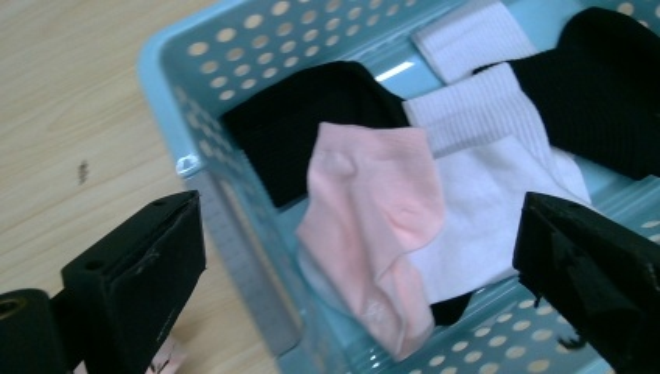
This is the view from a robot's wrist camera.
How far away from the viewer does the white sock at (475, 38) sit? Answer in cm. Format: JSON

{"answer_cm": 23.2}

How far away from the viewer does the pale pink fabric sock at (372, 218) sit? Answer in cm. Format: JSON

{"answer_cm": 19.3}

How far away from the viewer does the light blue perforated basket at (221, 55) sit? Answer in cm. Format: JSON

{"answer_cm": 17.5}

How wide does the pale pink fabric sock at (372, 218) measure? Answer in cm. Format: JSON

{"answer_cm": 7.6}

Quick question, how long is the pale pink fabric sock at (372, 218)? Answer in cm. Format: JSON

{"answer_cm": 11.0}

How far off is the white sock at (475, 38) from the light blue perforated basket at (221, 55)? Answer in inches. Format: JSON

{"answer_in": 6.7}

